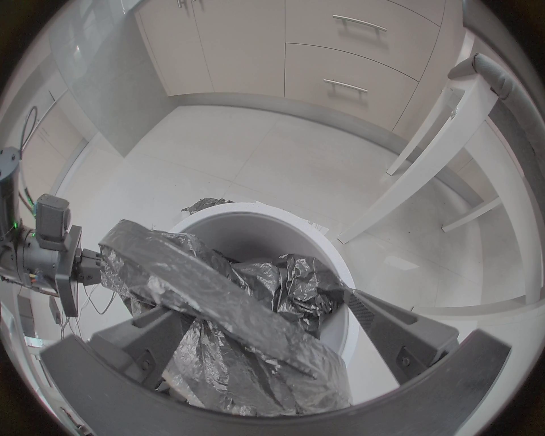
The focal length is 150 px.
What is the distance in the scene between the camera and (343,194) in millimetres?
444

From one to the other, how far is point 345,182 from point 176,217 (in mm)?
576

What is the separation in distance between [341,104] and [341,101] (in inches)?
0.58

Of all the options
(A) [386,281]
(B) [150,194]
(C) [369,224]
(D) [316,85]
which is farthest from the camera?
(B) [150,194]

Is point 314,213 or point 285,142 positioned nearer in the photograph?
point 314,213

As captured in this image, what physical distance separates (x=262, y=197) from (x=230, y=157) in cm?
21.8

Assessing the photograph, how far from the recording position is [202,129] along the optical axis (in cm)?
61.2

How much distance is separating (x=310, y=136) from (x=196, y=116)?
2.111ft

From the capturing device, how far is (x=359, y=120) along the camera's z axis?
49.1 centimetres

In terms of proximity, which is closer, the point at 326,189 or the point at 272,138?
the point at 326,189

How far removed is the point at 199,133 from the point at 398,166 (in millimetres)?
863

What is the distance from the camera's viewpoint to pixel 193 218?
0.151 metres

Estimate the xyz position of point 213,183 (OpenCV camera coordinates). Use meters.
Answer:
(-0.203, -0.122, 0.476)

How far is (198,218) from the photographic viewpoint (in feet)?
0.493

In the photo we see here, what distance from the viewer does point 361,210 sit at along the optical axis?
421mm

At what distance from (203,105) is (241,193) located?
754 mm

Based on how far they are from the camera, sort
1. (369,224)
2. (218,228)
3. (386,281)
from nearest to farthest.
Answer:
1. (218,228)
2. (369,224)
3. (386,281)

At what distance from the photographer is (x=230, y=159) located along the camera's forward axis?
0.517m

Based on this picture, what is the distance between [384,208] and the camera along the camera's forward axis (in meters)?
0.206

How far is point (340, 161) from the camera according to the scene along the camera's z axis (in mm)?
499

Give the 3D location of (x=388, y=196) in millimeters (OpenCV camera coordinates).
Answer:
(176, -34, 186)

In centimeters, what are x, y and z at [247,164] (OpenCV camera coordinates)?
(-8.9, -19.5, 50.4)

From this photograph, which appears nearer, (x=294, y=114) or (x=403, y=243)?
(x=403, y=243)
